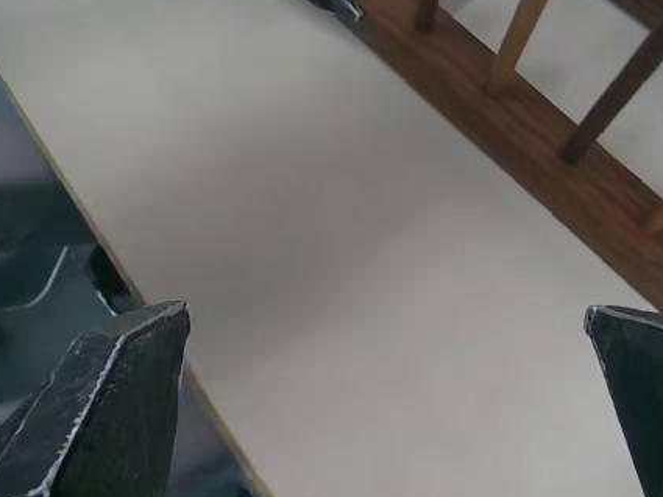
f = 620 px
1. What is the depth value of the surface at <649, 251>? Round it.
9 in
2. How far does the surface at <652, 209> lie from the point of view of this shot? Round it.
9 in
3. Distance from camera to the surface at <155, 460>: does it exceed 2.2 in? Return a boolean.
true
